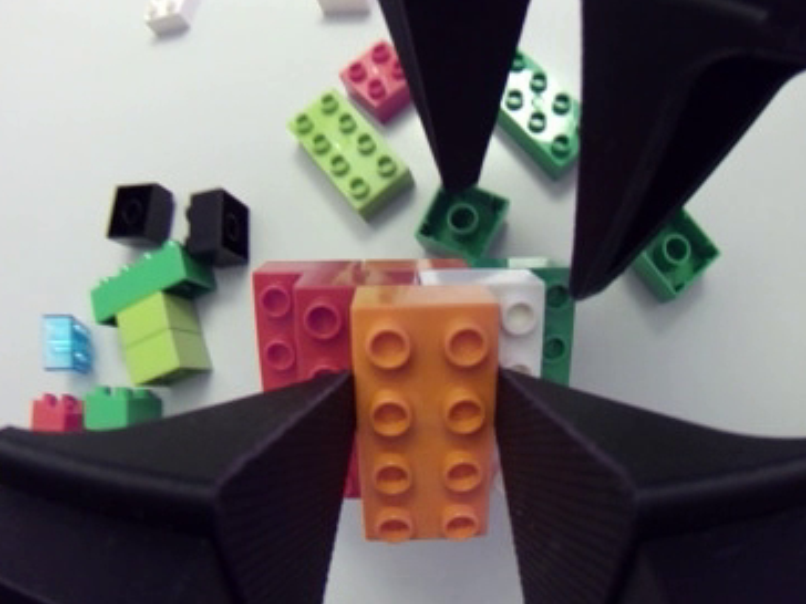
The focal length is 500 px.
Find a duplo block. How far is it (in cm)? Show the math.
Location: (339, 140)
Edge pixels: (327, 174), (376, 132)
Span in the image = sqrt((376 - 327)^2 + (174 - 132)^2) = 65 px
Real span: about 3.0 cm
Distance = focal length * real span / span in the image = 500 * 3.0 / 65 = 23.1 cm
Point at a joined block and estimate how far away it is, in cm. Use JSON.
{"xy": [373, 76], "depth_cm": 24.4}
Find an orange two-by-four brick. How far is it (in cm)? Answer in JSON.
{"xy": [424, 326], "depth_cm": 10.7}
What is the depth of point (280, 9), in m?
0.29
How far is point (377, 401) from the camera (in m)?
0.11
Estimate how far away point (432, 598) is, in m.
0.19
